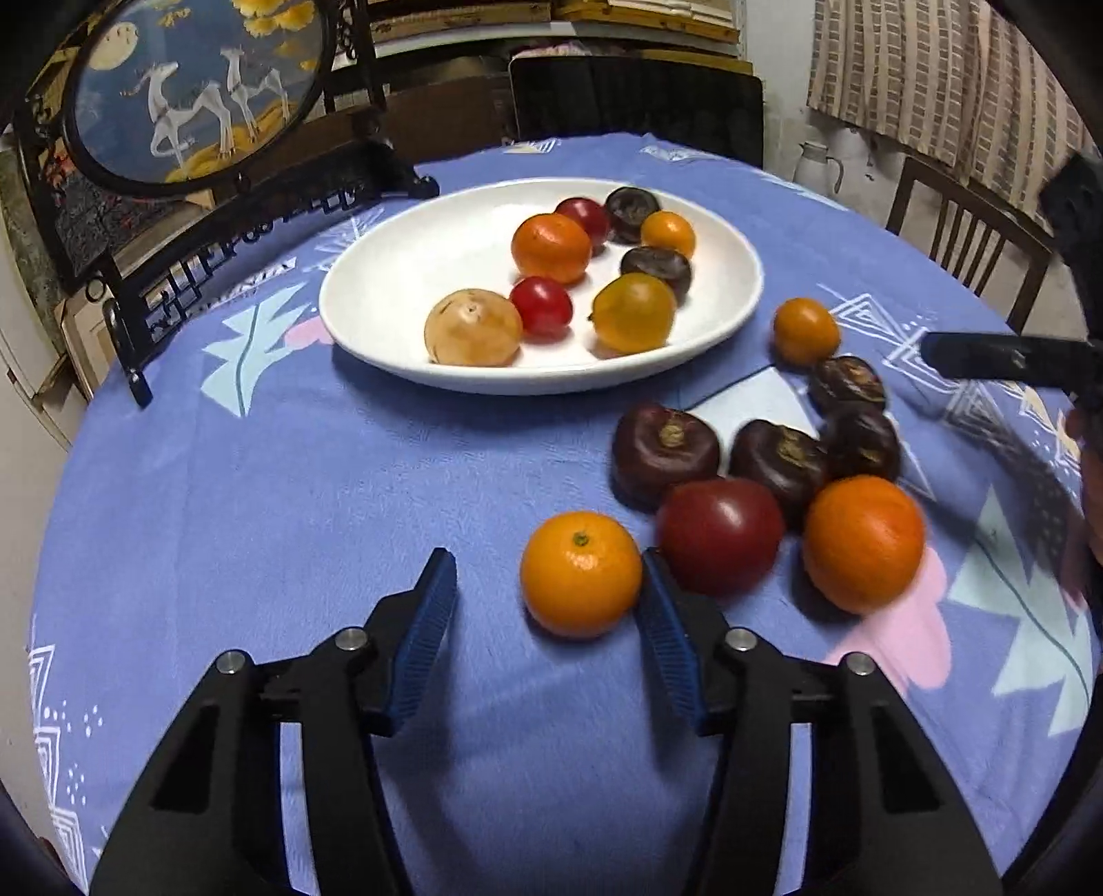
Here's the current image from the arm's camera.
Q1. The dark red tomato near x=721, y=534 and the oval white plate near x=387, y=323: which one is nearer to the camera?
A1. the dark red tomato

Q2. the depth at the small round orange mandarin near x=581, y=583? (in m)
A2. 0.102 m

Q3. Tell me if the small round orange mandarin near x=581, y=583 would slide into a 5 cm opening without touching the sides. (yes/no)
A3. yes

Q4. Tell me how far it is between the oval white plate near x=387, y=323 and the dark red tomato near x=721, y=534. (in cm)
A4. 20.2 cm

